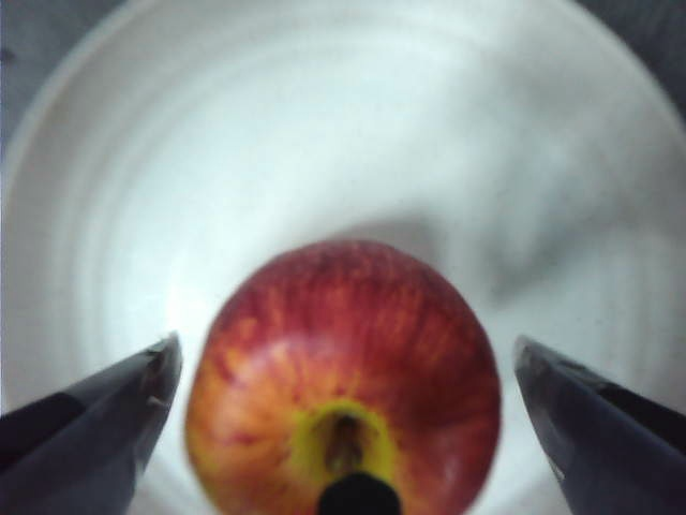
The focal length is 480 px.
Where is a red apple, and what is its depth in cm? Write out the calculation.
Location: (345, 376)
Opposite edges: (195, 377), (497, 377)
Span in the image = 497 - 195 = 302 px
Physical span ≈ 6.0 cm
Depth = focal length · physical span / span in the image = 480 · 6.0 / 302 = 9.5 cm
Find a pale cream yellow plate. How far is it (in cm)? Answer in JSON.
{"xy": [161, 162], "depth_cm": 14.7}
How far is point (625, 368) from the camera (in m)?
0.155
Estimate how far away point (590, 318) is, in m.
0.151
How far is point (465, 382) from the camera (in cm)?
9.1
